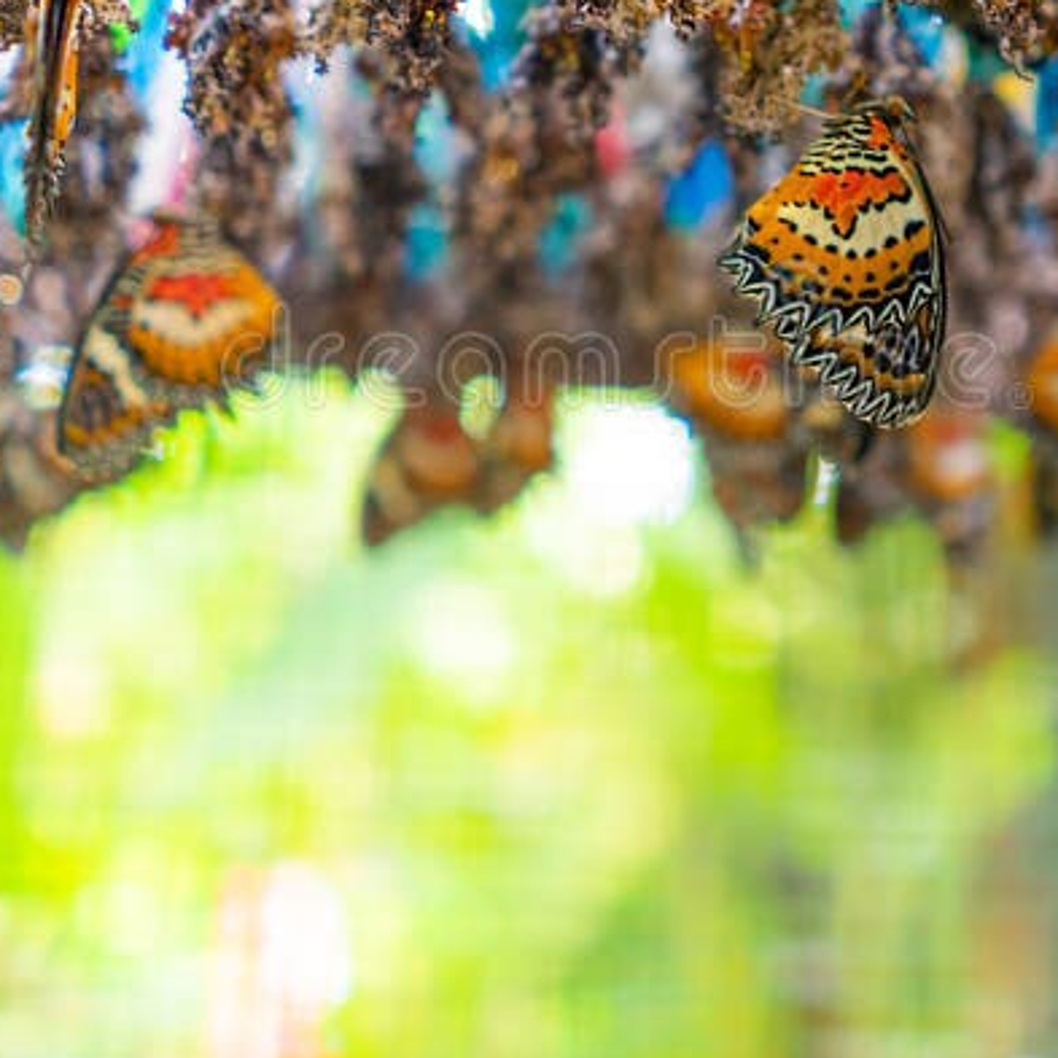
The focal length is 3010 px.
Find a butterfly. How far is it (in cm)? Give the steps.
Pixel: (852, 265)
Edges: (838, 117), (870, 426)
Span in pixels = √((870 − 838)² + (426 − 117)²) = 311 px
True span ≈ 4.9 cm
Depth = focal length × true span / span in pixels = 3010 × 4.9 / 311 = 47.4 cm
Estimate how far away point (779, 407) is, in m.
0.721
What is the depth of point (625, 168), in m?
0.690
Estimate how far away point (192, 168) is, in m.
0.631
